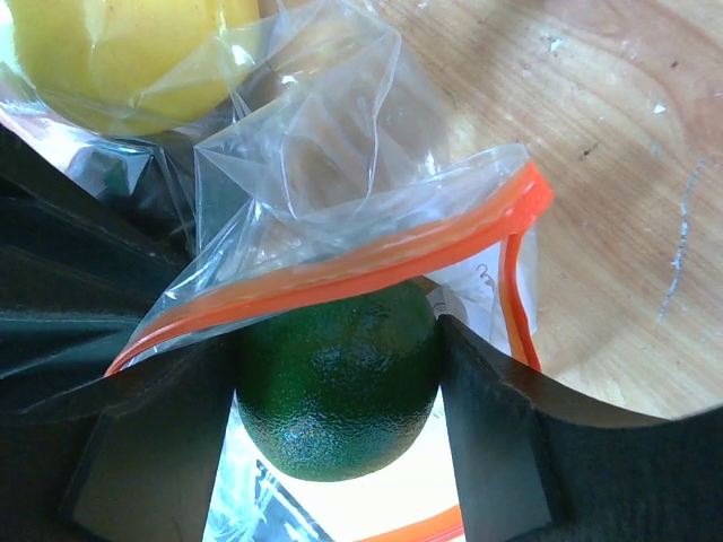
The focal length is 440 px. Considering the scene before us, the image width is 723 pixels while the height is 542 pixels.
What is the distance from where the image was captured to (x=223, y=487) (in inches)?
11.97

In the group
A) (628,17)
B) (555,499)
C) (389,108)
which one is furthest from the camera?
(389,108)

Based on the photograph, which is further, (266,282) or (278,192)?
(278,192)

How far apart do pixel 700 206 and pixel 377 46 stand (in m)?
0.097

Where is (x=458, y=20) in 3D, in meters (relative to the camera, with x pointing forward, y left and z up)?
(0.120, -0.027, 0.068)

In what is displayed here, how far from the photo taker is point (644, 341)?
12.6 centimetres

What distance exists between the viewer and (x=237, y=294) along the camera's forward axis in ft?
0.335

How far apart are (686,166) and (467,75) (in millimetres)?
60

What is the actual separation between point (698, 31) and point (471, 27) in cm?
5.1

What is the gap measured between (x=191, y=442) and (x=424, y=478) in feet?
0.419

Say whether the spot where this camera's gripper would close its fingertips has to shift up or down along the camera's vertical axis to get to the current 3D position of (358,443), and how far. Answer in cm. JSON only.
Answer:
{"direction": "down", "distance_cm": 2.5}

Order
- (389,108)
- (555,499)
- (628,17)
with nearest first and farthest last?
(555,499) → (628,17) → (389,108)

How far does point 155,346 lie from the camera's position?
4.07 inches

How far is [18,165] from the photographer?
0.103 m

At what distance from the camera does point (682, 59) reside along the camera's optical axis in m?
0.099

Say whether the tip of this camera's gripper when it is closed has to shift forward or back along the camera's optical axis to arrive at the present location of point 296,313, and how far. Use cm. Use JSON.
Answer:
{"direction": "back", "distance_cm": 3.6}

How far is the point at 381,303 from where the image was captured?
115 mm

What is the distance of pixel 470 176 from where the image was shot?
124 mm

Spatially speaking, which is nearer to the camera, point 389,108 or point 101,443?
point 101,443

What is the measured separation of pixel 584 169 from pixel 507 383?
6.6cm

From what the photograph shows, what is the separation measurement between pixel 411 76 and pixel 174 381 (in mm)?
106

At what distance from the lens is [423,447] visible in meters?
0.189

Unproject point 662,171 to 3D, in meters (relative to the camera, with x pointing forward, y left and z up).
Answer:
(0.109, -0.076, 0.024)

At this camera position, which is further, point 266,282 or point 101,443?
point 266,282

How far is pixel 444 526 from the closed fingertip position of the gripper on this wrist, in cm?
12.1

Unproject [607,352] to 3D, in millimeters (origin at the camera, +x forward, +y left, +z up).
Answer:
(133, -76, -26)

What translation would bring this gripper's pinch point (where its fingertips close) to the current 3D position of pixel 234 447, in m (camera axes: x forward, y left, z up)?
(0.125, 0.071, -0.093)
